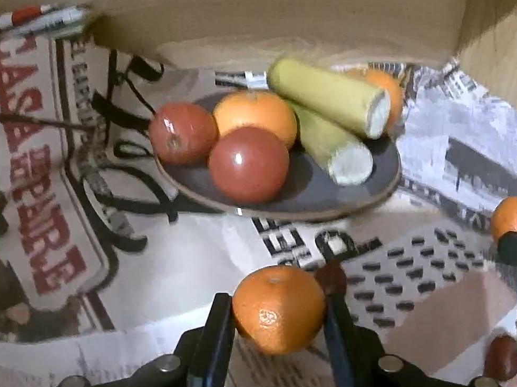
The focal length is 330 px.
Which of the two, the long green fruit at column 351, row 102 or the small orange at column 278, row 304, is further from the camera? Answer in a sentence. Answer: Of the pair the long green fruit at column 351, row 102 and the small orange at column 278, row 304, the one farther out is the long green fruit.
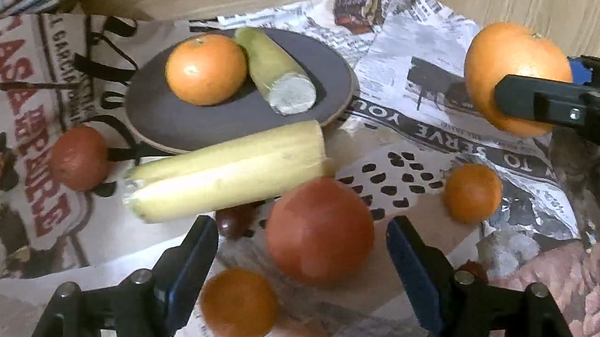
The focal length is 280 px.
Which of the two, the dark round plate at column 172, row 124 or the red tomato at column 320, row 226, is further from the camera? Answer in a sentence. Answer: Of the pair the dark round plate at column 172, row 124 and the red tomato at column 320, row 226, the one farther out is the dark round plate.
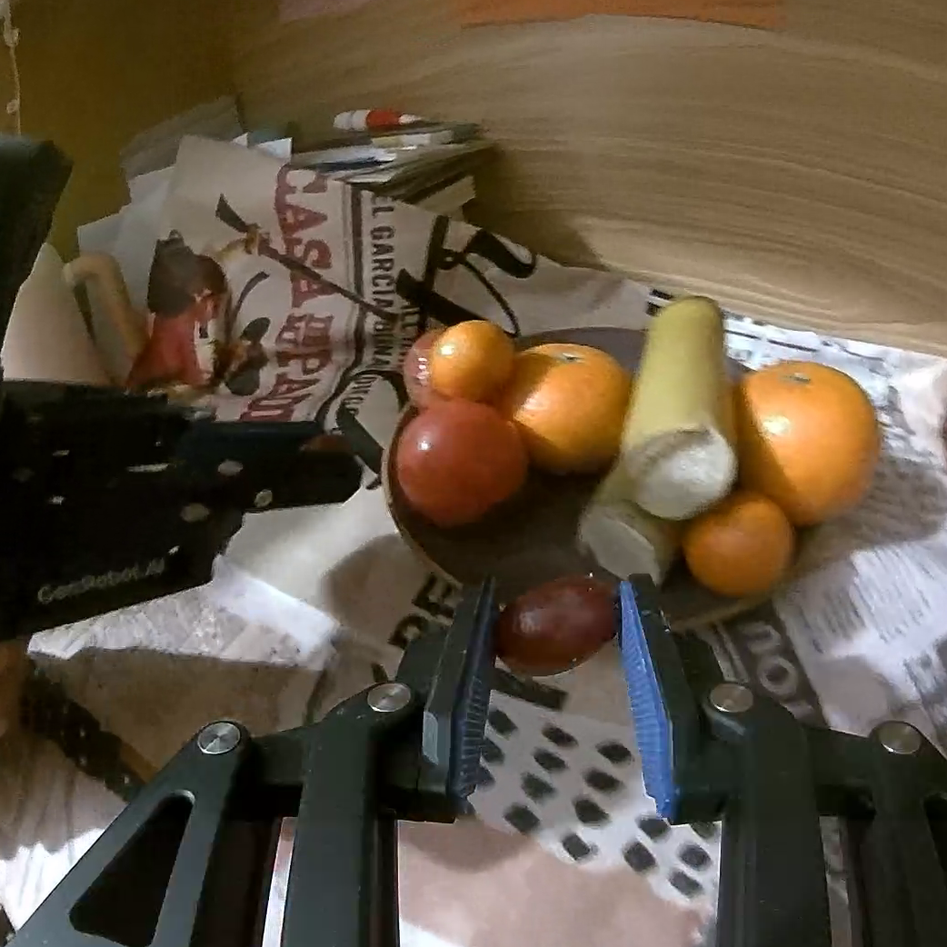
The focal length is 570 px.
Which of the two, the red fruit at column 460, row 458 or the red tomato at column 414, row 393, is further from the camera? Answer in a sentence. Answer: Of the pair the red fruit at column 460, row 458 and the red tomato at column 414, row 393, the one farther out is the red tomato.
